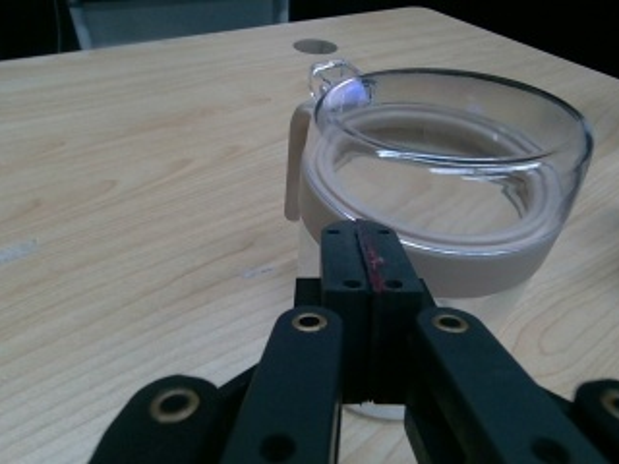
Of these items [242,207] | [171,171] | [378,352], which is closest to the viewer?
[378,352]

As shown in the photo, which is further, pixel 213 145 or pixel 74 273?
pixel 213 145

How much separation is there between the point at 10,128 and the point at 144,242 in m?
0.169

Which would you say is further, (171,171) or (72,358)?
(171,171)

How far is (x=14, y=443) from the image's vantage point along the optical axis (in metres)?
0.150

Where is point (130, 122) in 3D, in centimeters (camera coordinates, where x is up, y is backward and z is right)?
(8.3, -32.0, -13.6)

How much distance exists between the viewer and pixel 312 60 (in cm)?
43.4

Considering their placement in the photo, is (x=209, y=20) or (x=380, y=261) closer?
(x=380, y=261)

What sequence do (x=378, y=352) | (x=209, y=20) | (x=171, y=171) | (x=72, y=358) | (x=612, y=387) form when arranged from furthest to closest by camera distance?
(x=209, y=20) → (x=171, y=171) → (x=72, y=358) → (x=378, y=352) → (x=612, y=387)

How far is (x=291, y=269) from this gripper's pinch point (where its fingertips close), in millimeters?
107

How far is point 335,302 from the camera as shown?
0.266 ft

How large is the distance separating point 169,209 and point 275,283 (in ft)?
0.278

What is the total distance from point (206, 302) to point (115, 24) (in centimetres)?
155.3

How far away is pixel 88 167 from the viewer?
0.899 feet

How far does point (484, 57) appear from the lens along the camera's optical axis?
477 millimetres

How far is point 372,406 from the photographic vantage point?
16.7cm

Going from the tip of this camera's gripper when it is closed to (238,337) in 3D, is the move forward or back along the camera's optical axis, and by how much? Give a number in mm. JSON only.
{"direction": "forward", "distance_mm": 73}

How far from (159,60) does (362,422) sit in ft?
1.257

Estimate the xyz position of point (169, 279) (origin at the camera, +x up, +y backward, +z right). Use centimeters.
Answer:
(-2.4, -20.9, -7.0)

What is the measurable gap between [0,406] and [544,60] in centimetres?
56.8

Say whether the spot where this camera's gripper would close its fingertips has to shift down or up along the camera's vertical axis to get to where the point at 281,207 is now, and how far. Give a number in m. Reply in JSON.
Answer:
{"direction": "up", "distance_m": 0.022}

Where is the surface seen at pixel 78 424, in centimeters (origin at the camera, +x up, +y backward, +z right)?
(-7.2, -15.5, -8.6)

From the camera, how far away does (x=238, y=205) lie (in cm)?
25.4

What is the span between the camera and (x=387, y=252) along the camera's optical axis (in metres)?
0.095

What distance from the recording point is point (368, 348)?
3.23 inches

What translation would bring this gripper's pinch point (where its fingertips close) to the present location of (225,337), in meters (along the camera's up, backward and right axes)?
(-0.039, -0.073, -0.048)

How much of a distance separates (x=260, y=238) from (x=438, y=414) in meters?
0.174
